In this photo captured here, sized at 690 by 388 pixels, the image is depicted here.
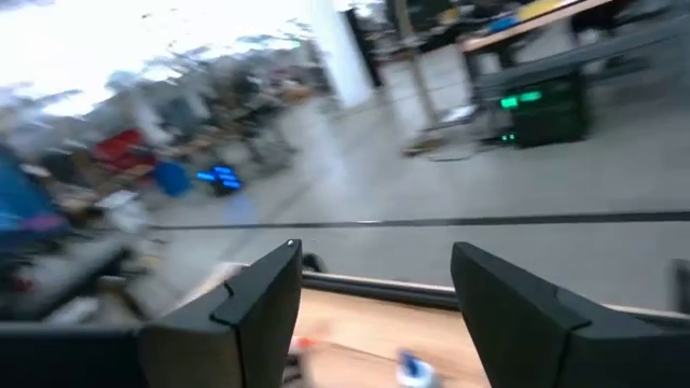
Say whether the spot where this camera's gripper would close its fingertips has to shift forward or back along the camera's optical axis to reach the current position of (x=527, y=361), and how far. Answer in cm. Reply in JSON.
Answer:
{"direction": "back", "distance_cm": 3.9}

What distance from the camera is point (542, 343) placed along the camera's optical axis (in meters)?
0.065

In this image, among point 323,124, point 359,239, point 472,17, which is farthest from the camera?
point 323,124

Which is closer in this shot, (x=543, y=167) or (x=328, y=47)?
(x=543, y=167)

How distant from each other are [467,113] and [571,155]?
1.273 m

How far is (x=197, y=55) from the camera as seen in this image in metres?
5.235

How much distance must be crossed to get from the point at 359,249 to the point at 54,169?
4.815 meters

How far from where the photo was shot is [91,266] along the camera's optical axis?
991mm

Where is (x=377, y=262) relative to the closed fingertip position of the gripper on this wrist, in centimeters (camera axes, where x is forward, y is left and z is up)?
(214.4, -20.4, -40.7)

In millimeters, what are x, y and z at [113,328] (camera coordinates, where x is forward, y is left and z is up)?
(36, 24, -14)

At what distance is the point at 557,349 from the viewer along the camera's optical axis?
6.1 centimetres

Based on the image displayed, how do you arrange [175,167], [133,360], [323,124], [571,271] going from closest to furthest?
[133,360] < [571,271] < [175,167] < [323,124]

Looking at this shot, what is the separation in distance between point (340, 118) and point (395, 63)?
1.429 metres

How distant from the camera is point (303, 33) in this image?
5.779 meters

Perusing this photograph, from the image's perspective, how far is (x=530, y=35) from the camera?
9.213 feet

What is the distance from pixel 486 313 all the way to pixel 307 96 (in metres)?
6.378

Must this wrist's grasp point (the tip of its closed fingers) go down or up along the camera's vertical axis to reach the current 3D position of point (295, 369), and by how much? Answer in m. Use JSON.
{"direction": "down", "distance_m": 0.216}

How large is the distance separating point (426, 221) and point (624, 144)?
1.318 m

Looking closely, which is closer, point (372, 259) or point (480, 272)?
point (480, 272)

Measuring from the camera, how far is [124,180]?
5.351 meters

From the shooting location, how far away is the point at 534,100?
8.357 ft

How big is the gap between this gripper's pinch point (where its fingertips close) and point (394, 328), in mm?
451

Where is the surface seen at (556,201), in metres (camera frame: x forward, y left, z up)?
(2.012, -1.222, -0.030)

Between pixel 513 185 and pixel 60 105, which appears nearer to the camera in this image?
pixel 513 185

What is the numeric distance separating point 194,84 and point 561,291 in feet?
19.704

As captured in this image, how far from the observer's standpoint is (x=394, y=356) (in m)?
0.475

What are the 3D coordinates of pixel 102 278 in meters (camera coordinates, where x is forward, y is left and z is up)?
(1.010, 0.698, -0.240)
